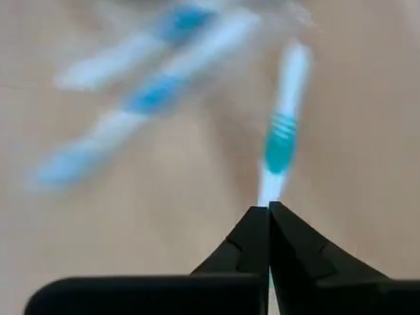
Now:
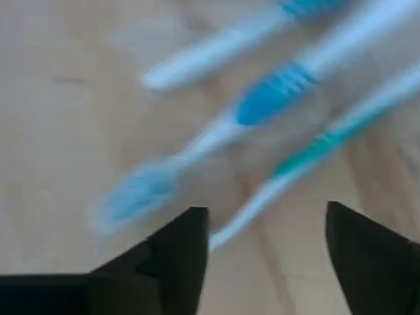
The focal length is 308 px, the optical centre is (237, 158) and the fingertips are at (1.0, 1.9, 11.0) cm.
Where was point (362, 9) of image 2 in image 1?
[210, 31]
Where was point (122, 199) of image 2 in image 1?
[56, 168]
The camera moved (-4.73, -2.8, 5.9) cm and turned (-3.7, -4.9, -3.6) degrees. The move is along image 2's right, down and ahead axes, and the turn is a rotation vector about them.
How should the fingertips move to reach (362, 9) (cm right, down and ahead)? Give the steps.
In image 1: (210, 31)
Lens distortion: small
With the camera's turn undone = (210, 31) rotated by (3.7, 4.9, 3.6) degrees = (245, 7)
Parallax in x = 245 − 362 = -117 px
Pixels from centre = 245 − 237 = 8 px
Depth = (focal length × move right − pixels from centre × move ahead) / parallax = (308 × (-4.73) − 8 × 5.9) / (-117) = (-1456.84 − 47.2) / (-117) = -1504.04 / (-117) = 12.9 cm
Right of the camera = (x − centre x) × depth / focal length = (362 − 237) × 12.9 / 308 = 5.2 cm
Down from the camera = (y − centre y) × depth / focal length = (9 − 158) × 12.9 / 308 = -6.2 cm
Offset = (right, down, depth) − fingertips = (5.2, -6.2, 12.9) − (1.0, 1.9, 11.0) = (4.2, -8.1, 1.9) cm
If I closed now, would that point be between the fingertips? no
